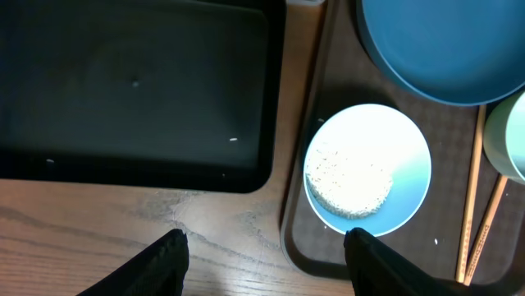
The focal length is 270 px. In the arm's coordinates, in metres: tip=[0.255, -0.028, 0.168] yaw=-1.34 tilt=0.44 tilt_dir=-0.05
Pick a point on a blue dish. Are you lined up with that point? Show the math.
Blue dish: at (445, 44)
Where the gripper would land: (240, 175)
Offset right in the image ~ 0.220 m
Offset up in the image ~ 0.140 m
Image right, in the arm's axes = (cos(yaw), sin(yaw)) = (cos(-1.34), sin(-1.34)) = (0.229, -0.973)
Image up, in the arm's axes = (-sin(yaw), cos(yaw)) = (0.973, 0.229)
Move = offset right * image right + offset up * image up = 0.220 * (0.229, -0.973) + 0.140 * (0.973, 0.229) = (0.187, -0.182) m
Target = tip + move = (0.255, -0.028) + (0.187, -0.182) = (0.442, -0.210) m
Length of the move = sqrt(0.187**2 + (-0.182)**2) = 0.261 m
Lined up (within 0.02 m)? 0.261 >= 0.02, so no
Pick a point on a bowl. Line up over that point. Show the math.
Bowl: at (371, 130)
Where the gripper would land: (240, 175)
Offset right in the image ~ 0.127 m
Offset up in the image ~ 0.046 m
Image right, in the arm's axes = (cos(yaw), sin(yaw)) = (cos(-1.34), sin(-1.34)) = (0.229, -0.973)
Image up, in the arm's axes = (-sin(yaw), cos(yaw)) = (0.973, 0.229)
Move = offset right * image right + offset up * image up = 0.127 * (0.229, -0.973) + 0.046 * (0.973, 0.229) = (0.074, -0.113) m
Target = tip + move = (0.255, -0.028) + (0.074, -0.113) = (0.329, -0.141) m
Length of the move = sqrt(0.074**2 + (-0.113)**2) = 0.135 m
Lined up already (within 0.02 m)? 0.135 >= 0.02, so no
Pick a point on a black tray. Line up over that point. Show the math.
Black tray: at (139, 79)
Where the gripper would land: (240, 175)
Offset right in the image ~ -0.097 m
Offset up in the image ~ 0.093 m
Image right, in the arm's axes = (cos(yaw), sin(yaw)) = (cos(-1.34), sin(-1.34)) = (0.229, -0.973)
Image up, in the arm's axes = (-sin(yaw), cos(yaw)) = (0.973, 0.229)
Move = offset right * image right + offset up * image up = -0.097 * (0.229, -0.973) + 0.093 * (0.973, 0.229) = (0.068, 0.116) m
Target = tip + move = (0.255, -0.028) + (0.068, 0.116) = (0.323, 0.088) m
Length of the move = sqrt(0.068**2 + 0.116**2) = 0.134 m
Lined up already (within 0.02 m)? 0.134 >= 0.02, so no
